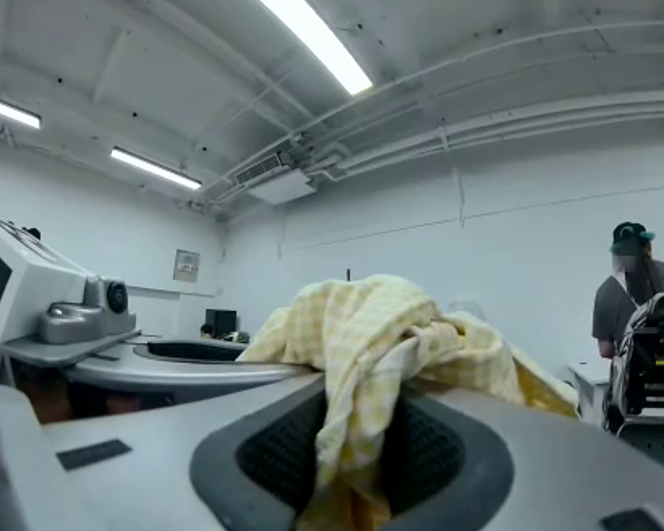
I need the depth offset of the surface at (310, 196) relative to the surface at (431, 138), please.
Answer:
It's 1.64 m deeper.
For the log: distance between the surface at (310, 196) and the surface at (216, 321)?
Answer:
It's about 2.36 m.
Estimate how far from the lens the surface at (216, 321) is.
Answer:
Approximately 3.63 m.
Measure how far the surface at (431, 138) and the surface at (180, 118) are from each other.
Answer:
My estimate is 2.93 m.
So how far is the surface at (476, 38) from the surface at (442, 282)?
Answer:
I get 2.48 m.
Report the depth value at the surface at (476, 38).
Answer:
Around 1.54 m.
